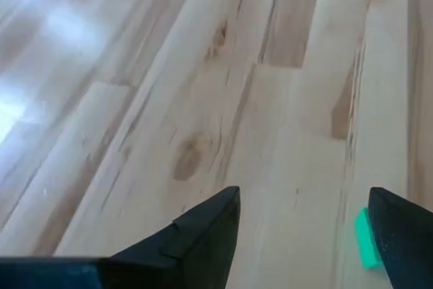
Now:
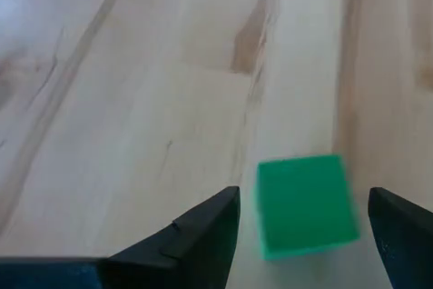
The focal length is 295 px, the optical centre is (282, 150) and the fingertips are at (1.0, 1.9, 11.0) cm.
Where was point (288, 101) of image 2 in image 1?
[373, 159]
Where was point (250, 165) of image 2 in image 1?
[350, 205]
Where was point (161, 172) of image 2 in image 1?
[294, 210]
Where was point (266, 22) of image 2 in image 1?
[352, 98]
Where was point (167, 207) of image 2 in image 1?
[299, 235]
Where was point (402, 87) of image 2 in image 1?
out of view
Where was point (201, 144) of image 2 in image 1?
[316, 191]
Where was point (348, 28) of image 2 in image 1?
[413, 98]
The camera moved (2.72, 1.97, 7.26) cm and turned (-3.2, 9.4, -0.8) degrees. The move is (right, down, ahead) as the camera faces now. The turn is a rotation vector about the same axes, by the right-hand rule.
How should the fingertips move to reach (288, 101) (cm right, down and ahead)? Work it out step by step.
In image 1: (373, 159)
Lens distortion: small
Corrected for the turn = (373, 159) rotated by (3.2, -9.4, 0.8) degrees = (322, 143)
Shift in y = 143 - 101 = 42 px
Pixels from centre = 143 - 150 = -7 px
Depth = (focal length * move down - pixels from centre * move ahead) / shift = (295 * 1.97 - (-7) * 7.26) / 42 = (581.15 - (-50.82)) / 42 = 631.97 / 42 = 15.0 cm
Right of the camera = (x - centre x) * depth / focal length = (288 - 282) * 15.0 / 295 = 0.3 cm
Down from the camera = (y - centre y) * depth / focal length = (101 - 150) * 15.0 / 295 = -2.5 cm
From the fingertips = (right, down, depth) - fingertips = (0.3, -2.5, 15.0) - (1.0, 1.9, 11.0) = (-0.7, -4.4, 4.0) cm
Between the fingers? no
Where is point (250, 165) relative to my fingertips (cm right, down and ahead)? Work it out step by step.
In image 1: (350, 205)
Lens distortion: small
Corrected for the turn = (350, 205) rotated by (3.2, -9.4, 0.8) degrees = (299, 188)
Shift in x = 299 - 250 = 49 px
Pixels from centre = 299 - 282 = 17 px
Depth = (focal length * move right - pixels from centre * move ahead) / shift = (295 * 2.72 - 17 * 7.26) / 49 = (802.4 - 123.42) / 49 = 678.98 / 49 = 13.9 cm
Right of the camera = (x - centre x) * depth / focal length = (250 - 282) * 13.9 / 295 = -1.5 cm
Down from the camera = (y - centre y) * depth / focal length = (165 - 150) * 13.9 / 295 = 0.7 cm
From the fingertips = (right, down, depth) - fingertips = (-1.5, 0.7, 13.9) - (1.0, 1.9, 11.0) = (-2.5, -1.2, 2.9) cm
Between the fingers? no
